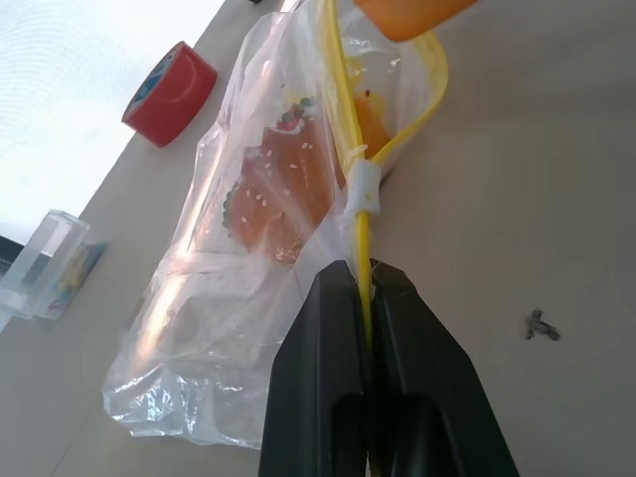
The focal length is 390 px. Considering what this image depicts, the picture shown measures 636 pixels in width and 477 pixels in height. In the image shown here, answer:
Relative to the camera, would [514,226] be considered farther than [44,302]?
No

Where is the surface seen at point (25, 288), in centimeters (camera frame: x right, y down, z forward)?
(-29.2, 4.5, 39.1)

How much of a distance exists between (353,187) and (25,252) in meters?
0.472

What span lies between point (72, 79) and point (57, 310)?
0.513 meters

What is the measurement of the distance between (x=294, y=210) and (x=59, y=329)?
32.7 cm

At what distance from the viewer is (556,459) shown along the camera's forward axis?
0.082 meters

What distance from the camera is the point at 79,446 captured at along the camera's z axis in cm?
22.5

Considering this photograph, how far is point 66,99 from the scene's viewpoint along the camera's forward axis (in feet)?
2.294

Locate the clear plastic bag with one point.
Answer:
(247, 258)

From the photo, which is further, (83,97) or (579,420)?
(83,97)

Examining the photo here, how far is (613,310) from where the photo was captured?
89mm

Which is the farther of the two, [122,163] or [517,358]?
[122,163]

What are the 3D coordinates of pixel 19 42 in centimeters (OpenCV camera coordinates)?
(-49.5, -33.3, 64.9)

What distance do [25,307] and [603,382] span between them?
425mm

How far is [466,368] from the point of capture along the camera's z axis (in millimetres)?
65

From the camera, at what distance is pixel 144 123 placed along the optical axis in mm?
429

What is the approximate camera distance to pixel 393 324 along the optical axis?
70mm

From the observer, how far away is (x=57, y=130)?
0.702 metres
